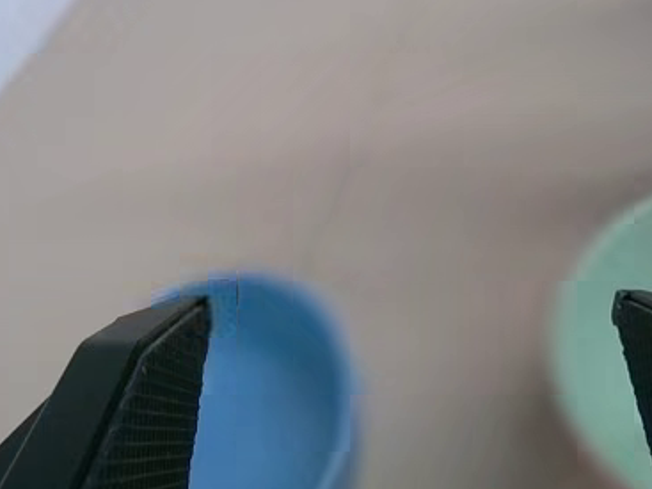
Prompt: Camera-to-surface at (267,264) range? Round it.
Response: Approximately 38 cm.

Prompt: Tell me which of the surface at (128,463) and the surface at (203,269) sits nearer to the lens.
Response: The surface at (128,463) is nearer the lens.

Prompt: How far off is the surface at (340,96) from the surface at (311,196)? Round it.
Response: About 8 cm apart.

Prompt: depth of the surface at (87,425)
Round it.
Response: 7 cm, roughly.

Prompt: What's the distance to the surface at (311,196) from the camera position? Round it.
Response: I'd estimate 40 cm.

